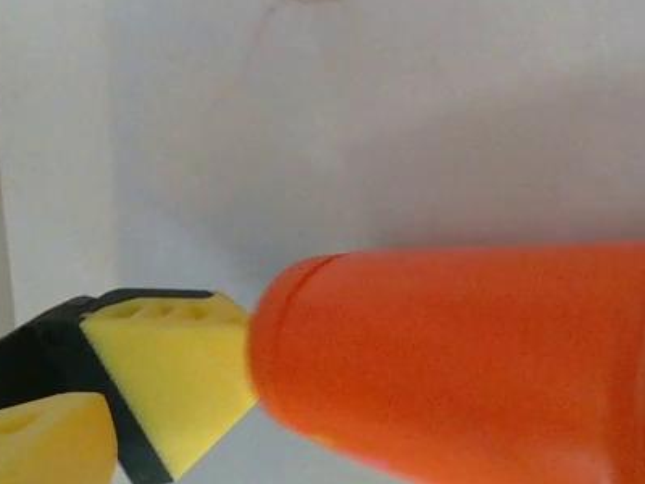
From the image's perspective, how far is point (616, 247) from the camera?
10.7 cm

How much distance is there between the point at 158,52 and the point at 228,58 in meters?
0.061

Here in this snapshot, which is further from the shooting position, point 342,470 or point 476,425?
point 342,470

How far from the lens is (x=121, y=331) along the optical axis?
0.182m

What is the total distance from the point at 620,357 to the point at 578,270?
0.063 feet

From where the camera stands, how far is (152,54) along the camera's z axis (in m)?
0.299

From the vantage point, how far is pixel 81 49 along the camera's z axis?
0.368 m

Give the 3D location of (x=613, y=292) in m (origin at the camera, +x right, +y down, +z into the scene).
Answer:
(0.045, 0.008, 0.094)

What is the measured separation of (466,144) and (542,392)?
0.279 ft

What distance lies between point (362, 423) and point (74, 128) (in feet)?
1.072

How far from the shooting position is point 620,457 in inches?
3.36

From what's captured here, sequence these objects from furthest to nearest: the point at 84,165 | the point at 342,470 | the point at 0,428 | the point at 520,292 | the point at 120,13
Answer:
the point at 84,165 → the point at 120,13 → the point at 342,470 → the point at 520,292 → the point at 0,428

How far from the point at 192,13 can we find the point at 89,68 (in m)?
0.126

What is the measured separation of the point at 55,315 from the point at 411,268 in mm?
111

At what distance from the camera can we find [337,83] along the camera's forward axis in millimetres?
200

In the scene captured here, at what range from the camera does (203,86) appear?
26.7cm

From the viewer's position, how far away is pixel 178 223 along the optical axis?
1.002 ft

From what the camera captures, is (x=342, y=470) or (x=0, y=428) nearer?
(x=0, y=428)

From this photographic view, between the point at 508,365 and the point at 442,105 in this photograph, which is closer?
the point at 508,365

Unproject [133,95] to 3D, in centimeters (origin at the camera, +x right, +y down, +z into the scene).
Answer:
(-9.4, -7.3, 32.3)

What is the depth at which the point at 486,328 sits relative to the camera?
10.7 cm

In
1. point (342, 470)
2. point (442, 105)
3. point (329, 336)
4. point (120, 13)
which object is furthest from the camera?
point (120, 13)

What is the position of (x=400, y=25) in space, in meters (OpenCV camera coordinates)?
(0.022, -0.061, 0.174)
